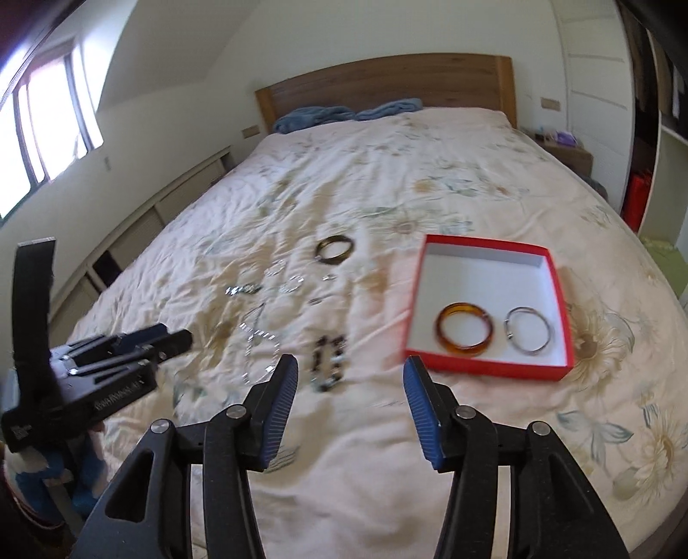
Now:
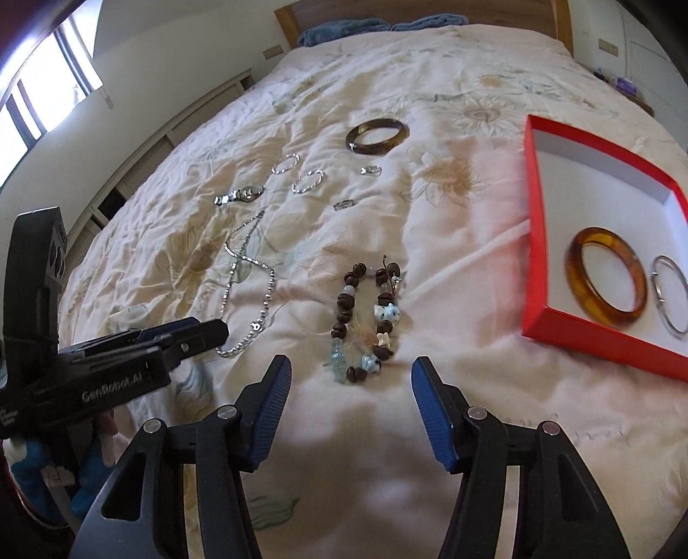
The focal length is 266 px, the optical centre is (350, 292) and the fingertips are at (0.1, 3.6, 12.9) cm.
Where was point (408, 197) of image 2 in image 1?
[351, 296]
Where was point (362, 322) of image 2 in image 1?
[324, 365]
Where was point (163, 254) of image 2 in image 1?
[194, 325]
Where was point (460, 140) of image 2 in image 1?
[385, 255]
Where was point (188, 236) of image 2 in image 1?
[211, 314]
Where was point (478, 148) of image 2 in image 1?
[396, 259]
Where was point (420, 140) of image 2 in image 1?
[360, 256]
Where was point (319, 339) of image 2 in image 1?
[305, 373]
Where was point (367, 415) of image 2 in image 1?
[329, 403]
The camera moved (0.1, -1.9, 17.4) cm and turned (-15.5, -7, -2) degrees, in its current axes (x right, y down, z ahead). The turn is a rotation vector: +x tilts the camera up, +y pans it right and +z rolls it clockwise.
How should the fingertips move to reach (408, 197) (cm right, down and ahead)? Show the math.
Match in image 1: (351, 296)
Lens distortion: too large to triangulate
Depth: about 21.1 cm
Right of the camera: about 4.9 cm
Down from the camera: about -8.1 cm
From the fingertips = (right, down, depth) - fingertips = (4.9, -8.1, 21.1) - (0.1, 3.6, 12.9) = (4.8, -11.7, 8.2) cm
Is that point where the fingertips would close? no
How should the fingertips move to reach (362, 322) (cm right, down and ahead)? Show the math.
Match in image 1: (324, 365)
Lens distortion: too large to triangulate
Depth: about 16.4 cm
Right of the camera = (x - centre x) * depth / focal length = (362 - 350) * 16.4 / 266 = 0.7 cm
Down from the camera = (y - centre y) * depth / focal length = (322 - 292) * 16.4 / 266 = 1.8 cm
From the fingertips = (right, down, depth) - fingertips = (0.7, 1.8, 16.4) - (0.1, 3.6, 12.9) = (0.6, -1.8, 3.5) cm
Is that point where the fingertips would close? no
